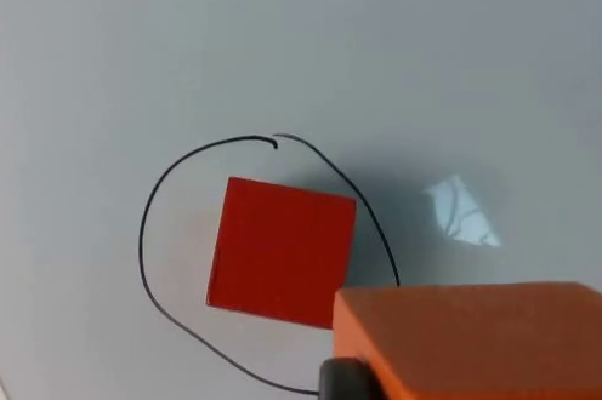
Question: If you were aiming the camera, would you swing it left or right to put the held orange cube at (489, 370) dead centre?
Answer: right

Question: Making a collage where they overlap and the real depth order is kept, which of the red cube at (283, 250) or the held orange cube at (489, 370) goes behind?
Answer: the red cube

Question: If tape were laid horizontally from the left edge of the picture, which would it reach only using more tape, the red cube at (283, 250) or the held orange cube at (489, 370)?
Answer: the held orange cube

